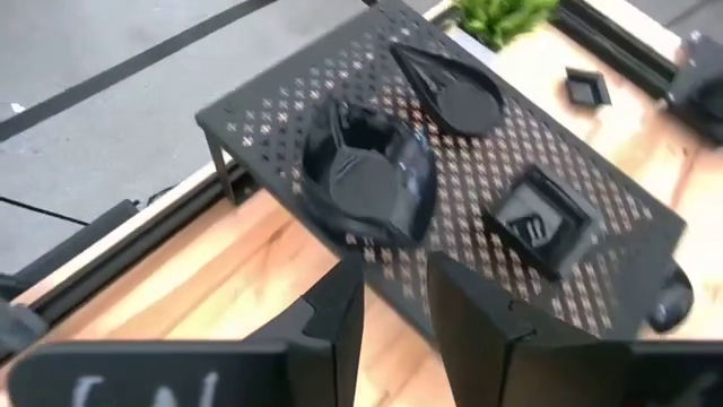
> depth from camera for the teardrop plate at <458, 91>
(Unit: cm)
27.0 centimeters from the camera.
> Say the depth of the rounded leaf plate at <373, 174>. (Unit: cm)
24.0 centimeters, roughly.
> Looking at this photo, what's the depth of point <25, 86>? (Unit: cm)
Estimated at 126.5 centimeters.
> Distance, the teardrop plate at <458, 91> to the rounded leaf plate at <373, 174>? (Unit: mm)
About 95 millimeters.
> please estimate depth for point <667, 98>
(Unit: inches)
It's about 21.2 inches away.
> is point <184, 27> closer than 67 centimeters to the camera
No
